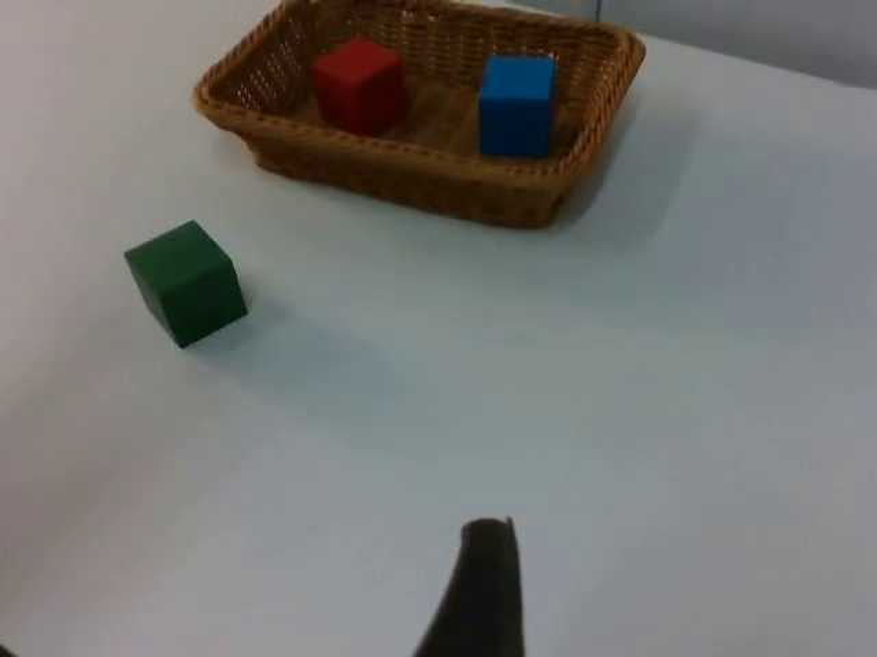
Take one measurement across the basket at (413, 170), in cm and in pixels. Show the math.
Real size ~ 29.6 cm
Edges: (209, 69), (607, 134)
Apparent size = sqrt((607 - 209)**2 + (134 - 69)**2) = 403 px
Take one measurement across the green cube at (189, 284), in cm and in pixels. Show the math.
Real size ~ 6.7 cm
Edges: (164, 235), (213, 331)
Apparent size = sqrt((213 - 164)**2 + (331 - 235)**2) = 108 px
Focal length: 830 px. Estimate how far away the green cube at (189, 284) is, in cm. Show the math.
Distance from the camera = focal length * real size / apparent size = 830 * 6.7 / 108 = 51.5 cm
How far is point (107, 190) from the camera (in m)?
0.637
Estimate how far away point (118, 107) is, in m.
0.710
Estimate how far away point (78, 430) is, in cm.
49.0
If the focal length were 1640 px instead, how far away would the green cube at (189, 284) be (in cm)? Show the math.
Distance from the camera = focal length * real size / apparent size = 1640 * 6.7 / 108 = 101.7 cm
